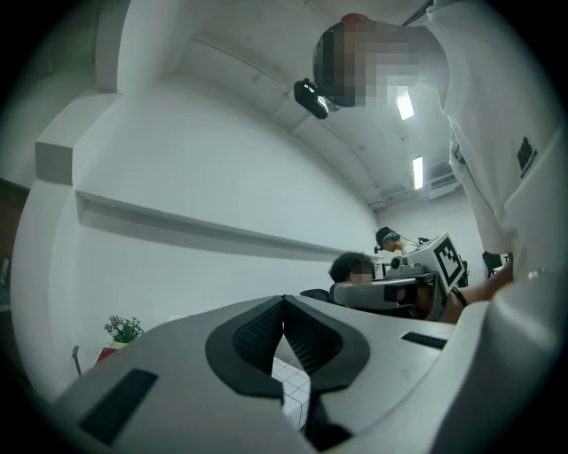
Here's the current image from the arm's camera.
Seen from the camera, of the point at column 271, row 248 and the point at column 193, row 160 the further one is the point at column 271, row 248.
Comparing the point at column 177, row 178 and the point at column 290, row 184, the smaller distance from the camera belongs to the point at column 177, row 178.
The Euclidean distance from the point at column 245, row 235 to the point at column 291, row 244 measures 0.52 m.
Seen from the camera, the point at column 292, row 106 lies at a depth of 1.45 m.
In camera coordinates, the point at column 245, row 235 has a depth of 1.05 m.
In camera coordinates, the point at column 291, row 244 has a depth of 1.37 m.
